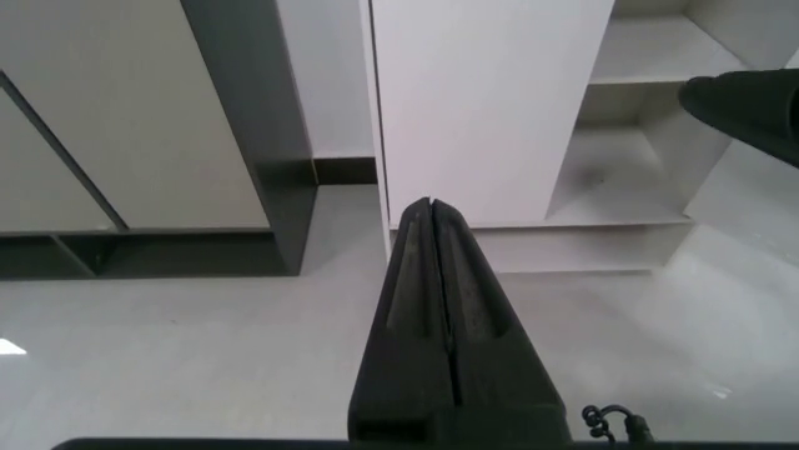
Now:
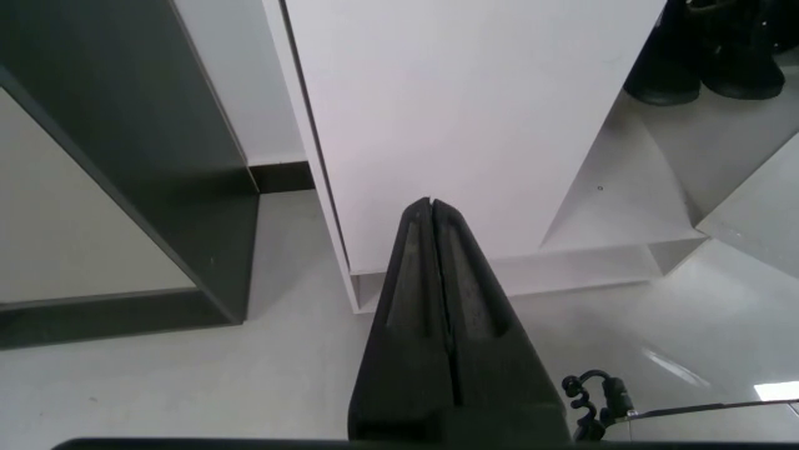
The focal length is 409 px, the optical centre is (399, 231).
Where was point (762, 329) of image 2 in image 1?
[756, 319]
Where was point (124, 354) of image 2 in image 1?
[200, 292]
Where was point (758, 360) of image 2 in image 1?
[751, 344]
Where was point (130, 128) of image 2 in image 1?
[247, 94]
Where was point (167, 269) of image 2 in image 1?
[252, 208]
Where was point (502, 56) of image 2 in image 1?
[506, 41]
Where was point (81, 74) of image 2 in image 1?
[229, 50]
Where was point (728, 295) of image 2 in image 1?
[725, 289]
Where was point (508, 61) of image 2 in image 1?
[510, 45]
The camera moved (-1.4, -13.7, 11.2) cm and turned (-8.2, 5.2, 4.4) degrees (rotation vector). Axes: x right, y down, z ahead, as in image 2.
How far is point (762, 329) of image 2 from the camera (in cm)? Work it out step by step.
Same point in image 1: (756, 319)
Lens distortion: small
Without the rotation = (756, 319) rotated by (8.2, -5.2, -4.4) degrees = (694, 231)
Disparity in y = 231 - 329 = -98 px
Pixels from centre = 231 - 231 = 0 px
Depth = (focal length * move down - pixels from centre * move ahead) / disparity = (409 * (-13.7) - 0 * 11.2) / (-98) = (-5603.3 - 0) / (-98) = -5603.3 / (-98) = 57.2 cm
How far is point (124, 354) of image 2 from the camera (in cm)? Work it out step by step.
Same point in image 1: (200, 292)
Lens distortion: small
Without the rotation = (200, 292) rotated by (8.2, -5.2, -4.4) degrees = (158, 252)
Disparity in y = 252 - 354 = -102 px
Pixels from centre = 252 - 231 = 21 px
Depth = (focal length * move down - pixels from centre * move ahead) / disparity = (409 * (-13.7) - 21 * 11.2) / (-102) = (-5603.3 - 235.2) / (-102) = -5838.5 / (-102) = 57.2 cm
